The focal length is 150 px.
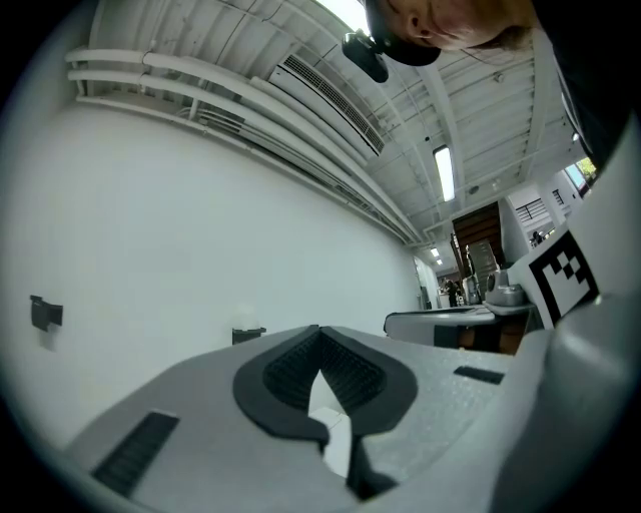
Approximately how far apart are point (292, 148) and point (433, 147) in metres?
1.876

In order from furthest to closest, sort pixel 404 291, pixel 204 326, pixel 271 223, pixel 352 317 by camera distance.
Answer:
pixel 404 291 > pixel 352 317 > pixel 271 223 > pixel 204 326

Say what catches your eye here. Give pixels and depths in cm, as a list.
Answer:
- holder (247, 334): 74.4 cm

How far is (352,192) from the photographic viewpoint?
1962 mm

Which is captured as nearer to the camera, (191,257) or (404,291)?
(191,257)

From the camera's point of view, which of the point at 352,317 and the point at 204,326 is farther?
the point at 352,317

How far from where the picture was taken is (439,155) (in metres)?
1.283

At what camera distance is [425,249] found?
4096 mm

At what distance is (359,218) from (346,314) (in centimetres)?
142.9

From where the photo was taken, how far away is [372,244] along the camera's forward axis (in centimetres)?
221.3

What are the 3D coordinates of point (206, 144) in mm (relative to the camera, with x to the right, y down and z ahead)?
(-909, -903, 878)

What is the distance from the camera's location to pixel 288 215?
1.265m

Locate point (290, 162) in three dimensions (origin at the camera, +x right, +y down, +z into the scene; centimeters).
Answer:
(-31.2, -101.7, 146.6)

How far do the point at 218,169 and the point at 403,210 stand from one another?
3.253 meters

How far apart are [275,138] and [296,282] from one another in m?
1.305

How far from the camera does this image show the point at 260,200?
3.646 ft

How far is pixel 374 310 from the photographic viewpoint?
173.2 cm

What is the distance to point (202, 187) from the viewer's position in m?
0.813
